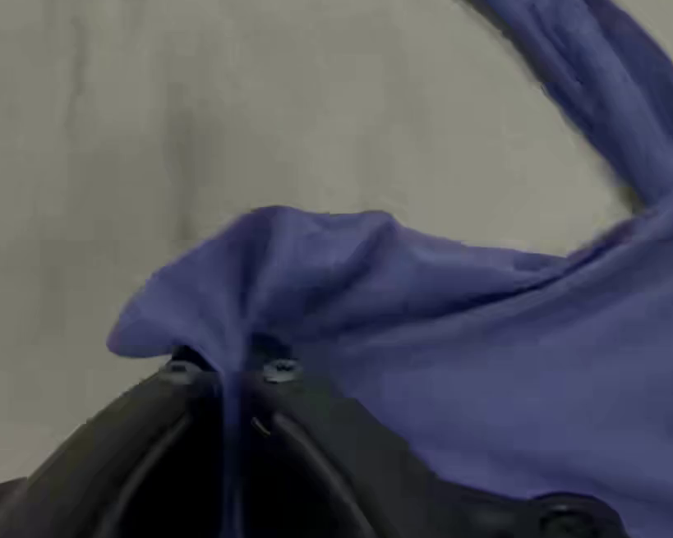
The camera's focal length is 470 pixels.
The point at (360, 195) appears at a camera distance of 157 millimetres.
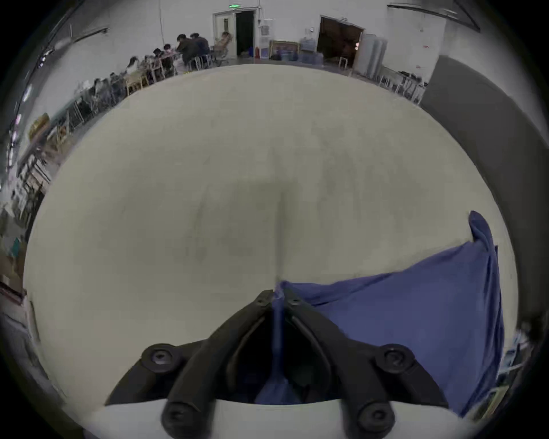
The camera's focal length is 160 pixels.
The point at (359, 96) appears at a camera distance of 479 millimetres.
